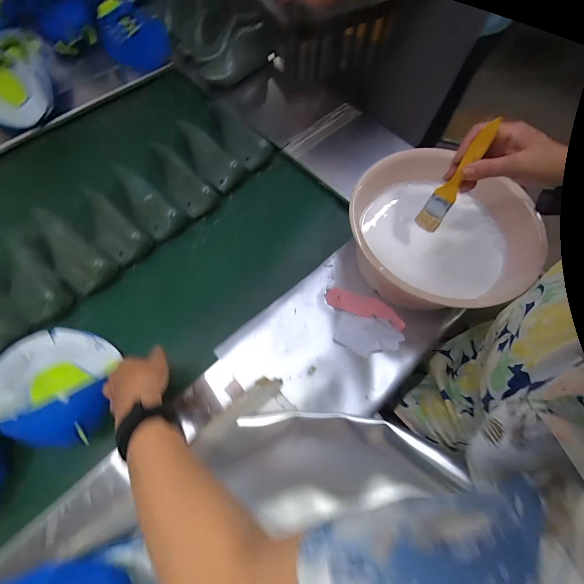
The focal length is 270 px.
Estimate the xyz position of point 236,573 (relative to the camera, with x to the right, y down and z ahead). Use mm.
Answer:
(-37, 191, 185)

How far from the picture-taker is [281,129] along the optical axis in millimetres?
879

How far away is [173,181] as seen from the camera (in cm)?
61.0

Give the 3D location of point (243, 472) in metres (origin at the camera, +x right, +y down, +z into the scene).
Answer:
(-0.071, 0.262, 0.396)

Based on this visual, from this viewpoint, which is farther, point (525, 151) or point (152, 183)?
point (152, 183)

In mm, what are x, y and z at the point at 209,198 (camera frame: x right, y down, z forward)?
(-190, -214, 629)

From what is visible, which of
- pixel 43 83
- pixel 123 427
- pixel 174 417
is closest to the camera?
pixel 123 427

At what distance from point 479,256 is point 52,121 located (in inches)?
41.26

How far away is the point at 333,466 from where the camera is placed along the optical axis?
0.415 m

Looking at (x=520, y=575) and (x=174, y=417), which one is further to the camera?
(x=174, y=417)

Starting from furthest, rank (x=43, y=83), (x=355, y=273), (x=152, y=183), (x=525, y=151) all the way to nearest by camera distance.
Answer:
(x=43, y=83)
(x=152, y=183)
(x=355, y=273)
(x=525, y=151)

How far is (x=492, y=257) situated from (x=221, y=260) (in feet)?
1.889

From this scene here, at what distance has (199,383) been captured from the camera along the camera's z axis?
470 mm

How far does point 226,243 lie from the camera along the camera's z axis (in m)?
0.665

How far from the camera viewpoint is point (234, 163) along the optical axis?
645 mm

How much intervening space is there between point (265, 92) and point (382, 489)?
1036 millimetres

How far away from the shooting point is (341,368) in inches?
18.31

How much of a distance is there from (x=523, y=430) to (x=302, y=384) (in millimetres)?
325

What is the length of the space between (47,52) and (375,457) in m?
1.291

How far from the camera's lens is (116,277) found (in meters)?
0.580

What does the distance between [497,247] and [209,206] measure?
0.590 meters

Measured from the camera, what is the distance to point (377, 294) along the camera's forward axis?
0.527m

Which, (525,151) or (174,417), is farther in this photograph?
(174,417)
